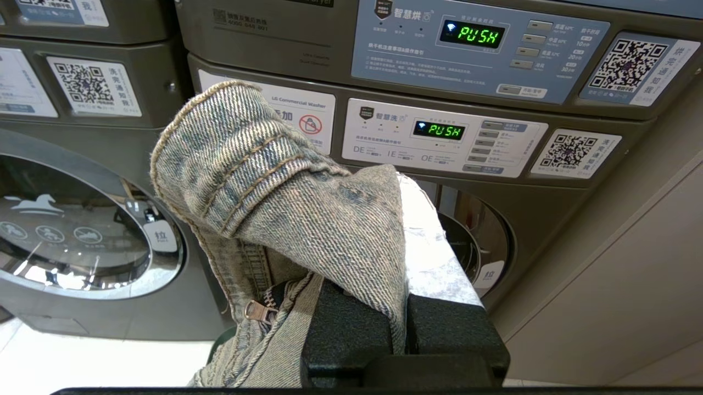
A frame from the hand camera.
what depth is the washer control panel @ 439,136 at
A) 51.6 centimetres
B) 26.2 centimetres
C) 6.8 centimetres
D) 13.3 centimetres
A) 51.6 centimetres
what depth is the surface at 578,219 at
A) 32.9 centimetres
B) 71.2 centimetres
B) 71.2 centimetres
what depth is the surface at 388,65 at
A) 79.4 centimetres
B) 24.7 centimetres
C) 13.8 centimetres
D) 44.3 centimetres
D) 44.3 centimetres
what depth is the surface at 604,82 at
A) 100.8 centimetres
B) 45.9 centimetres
B) 45.9 centimetres
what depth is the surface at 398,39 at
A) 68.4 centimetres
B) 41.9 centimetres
B) 41.9 centimetres
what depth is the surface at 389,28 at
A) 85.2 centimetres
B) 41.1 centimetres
B) 41.1 centimetres
